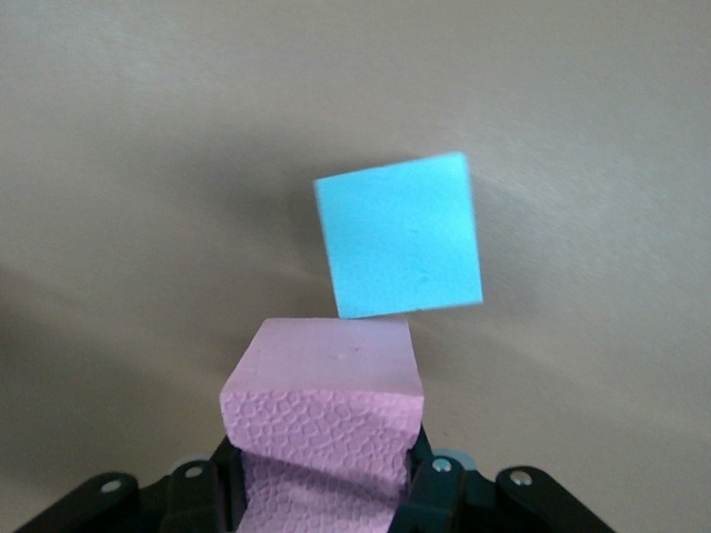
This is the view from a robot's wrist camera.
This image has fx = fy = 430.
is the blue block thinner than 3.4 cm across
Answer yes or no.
No.
